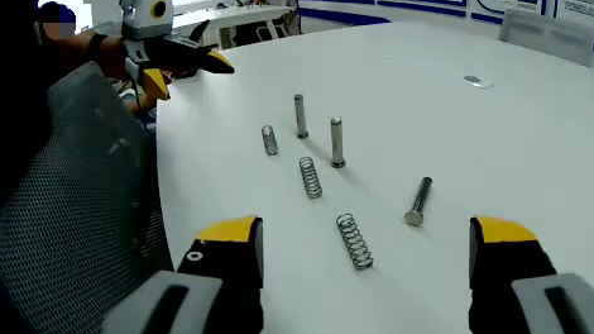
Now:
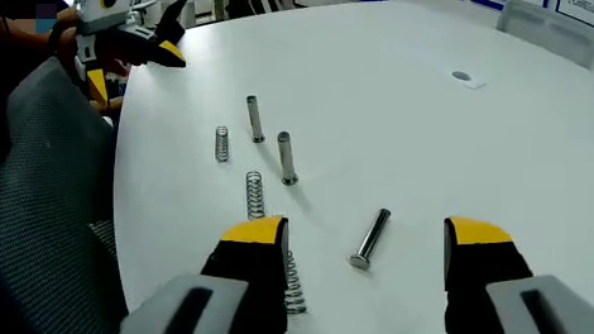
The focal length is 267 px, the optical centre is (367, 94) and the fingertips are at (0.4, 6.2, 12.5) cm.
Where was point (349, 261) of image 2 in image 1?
[403, 220]
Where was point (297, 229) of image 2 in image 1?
[352, 201]
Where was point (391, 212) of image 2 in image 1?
[431, 180]
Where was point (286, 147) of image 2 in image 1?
[338, 131]
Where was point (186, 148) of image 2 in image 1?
[234, 146]
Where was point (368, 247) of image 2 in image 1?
[419, 205]
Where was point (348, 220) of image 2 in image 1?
[395, 190]
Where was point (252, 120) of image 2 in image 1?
[297, 118]
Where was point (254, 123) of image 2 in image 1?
[300, 121]
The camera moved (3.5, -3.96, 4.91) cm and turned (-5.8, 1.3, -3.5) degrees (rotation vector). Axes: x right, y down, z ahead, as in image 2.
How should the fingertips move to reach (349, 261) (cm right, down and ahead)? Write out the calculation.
Same point in image 1: (403, 220)
Lens distortion: too large to triangulate
Estimated depth ≈ 18.1 cm
Right of the camera ≈ -1.4 cm
Down from the camera ≈ 13.2 cm
Offset = (right, down, depth) - fingertips = (-1.4, 13.2, 18.1) - (0.4, 6.2, 12.5) = (-1.8, 7.0, 5.6) cm
Between the fingers? no
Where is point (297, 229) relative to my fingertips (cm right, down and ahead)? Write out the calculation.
Same point in image 1: (352, 201)
Lens distortion: too large to triangulate
Estimated depth ≈ 20.2 cm
Right of the camera ≈ -6.0 cm
Down from the camera ≈ 11.6 cm
Offset = (right, down, depth) - fingertips = (-6.0, 11.6, 20.2) - (0.4, 6.2, 12.5) = (-6.4, 5.4, 7.7) cm
Between the fingers? no
